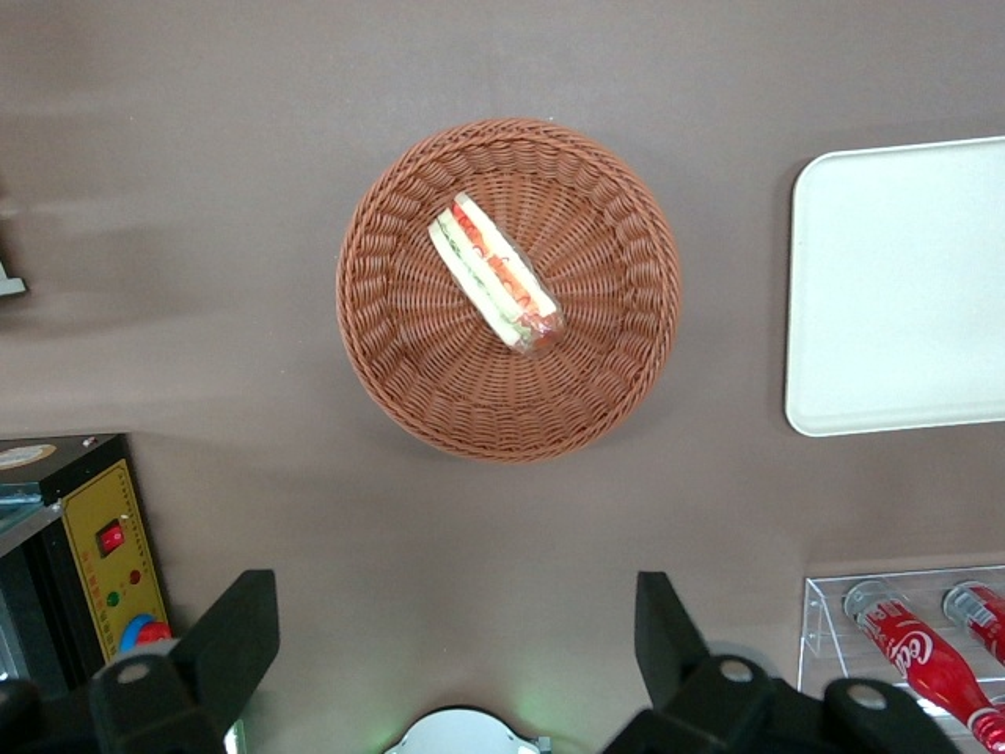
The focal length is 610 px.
Find the depth of the basket located at <591, 228>. (Unit: centimeters) Digits only.
Answer:
54.1
Teleop here, how wide is the basket located at <591, 228> so I can set the jaws, in centimeters? Digits only.
Answer:
28.8
